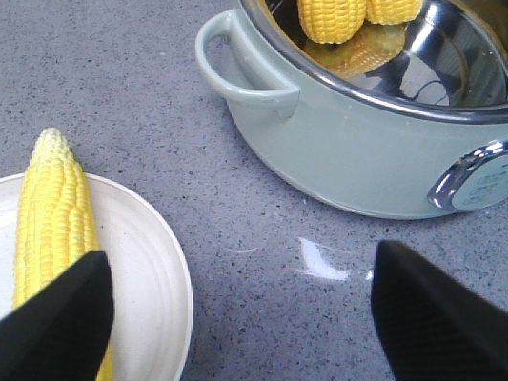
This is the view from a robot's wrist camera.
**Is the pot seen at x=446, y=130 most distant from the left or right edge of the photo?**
left

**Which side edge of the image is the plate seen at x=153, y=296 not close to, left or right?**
right

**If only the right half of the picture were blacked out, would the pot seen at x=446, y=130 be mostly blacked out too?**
yes

